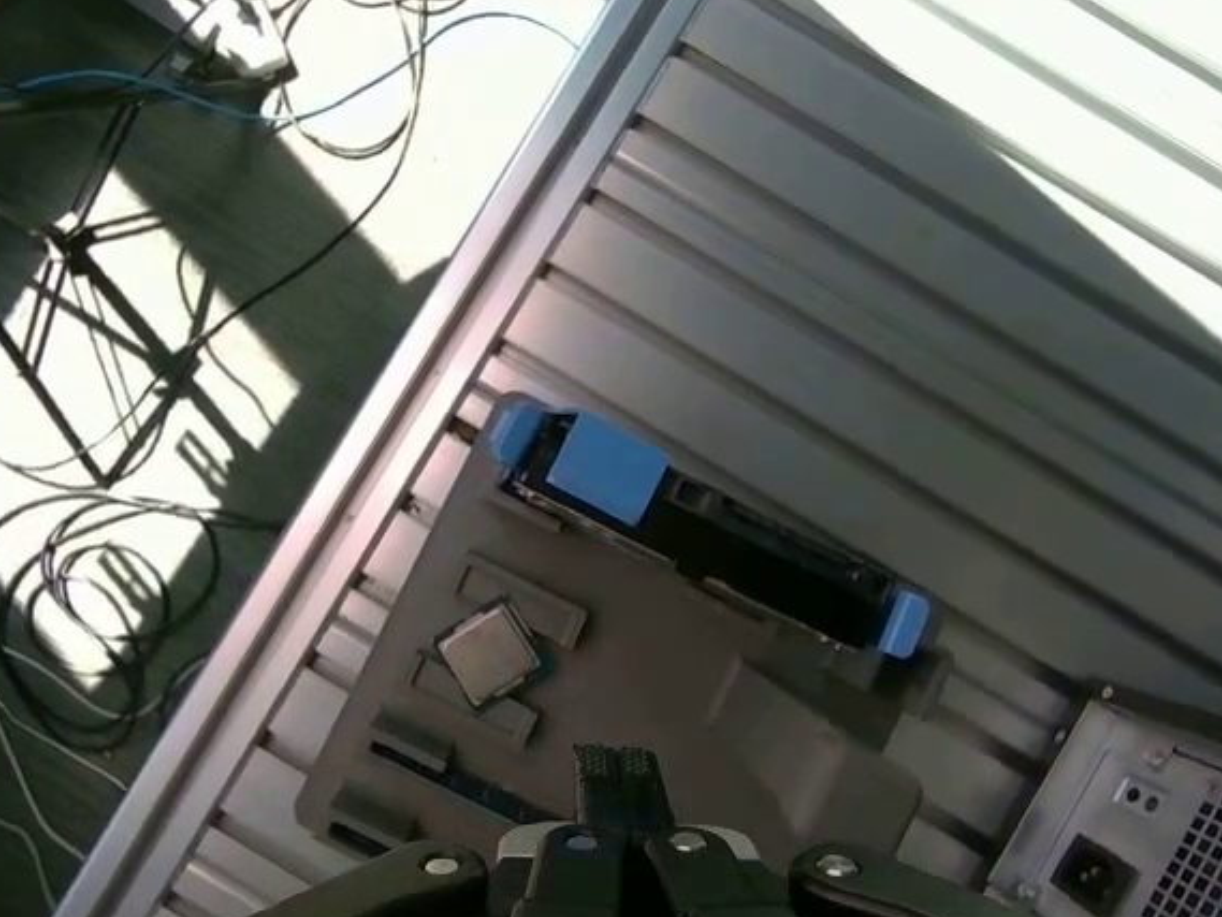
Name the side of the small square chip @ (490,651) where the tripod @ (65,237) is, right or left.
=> left
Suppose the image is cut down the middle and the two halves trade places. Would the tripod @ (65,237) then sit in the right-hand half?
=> yes
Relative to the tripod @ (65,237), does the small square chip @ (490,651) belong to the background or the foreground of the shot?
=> the foreground
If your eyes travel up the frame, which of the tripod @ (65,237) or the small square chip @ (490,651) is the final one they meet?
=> the tripod
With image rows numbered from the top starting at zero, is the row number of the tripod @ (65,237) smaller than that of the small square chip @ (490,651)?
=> yes
